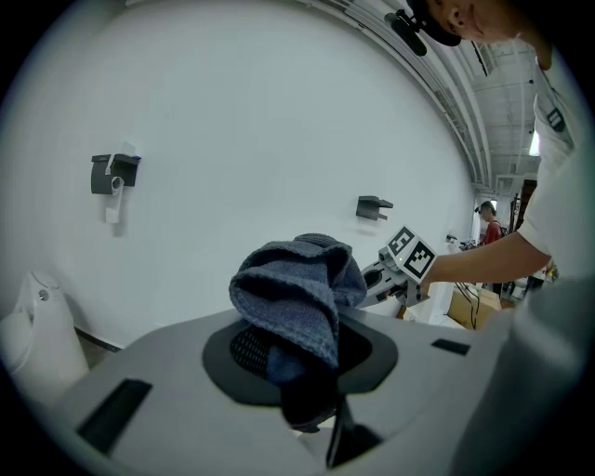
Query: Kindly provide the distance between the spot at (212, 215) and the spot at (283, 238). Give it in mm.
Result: Approximately 277 millimetres.
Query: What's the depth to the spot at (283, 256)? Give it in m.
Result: Approximately 0.099 metres.
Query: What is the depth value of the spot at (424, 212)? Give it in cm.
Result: Approximately 93.1 centimetres.
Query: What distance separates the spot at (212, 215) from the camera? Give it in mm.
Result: Approximately 445 millimetres.
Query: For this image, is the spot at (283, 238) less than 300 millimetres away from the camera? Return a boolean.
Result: False
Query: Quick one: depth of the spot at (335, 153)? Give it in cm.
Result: Approximately 56.2 centimetres.
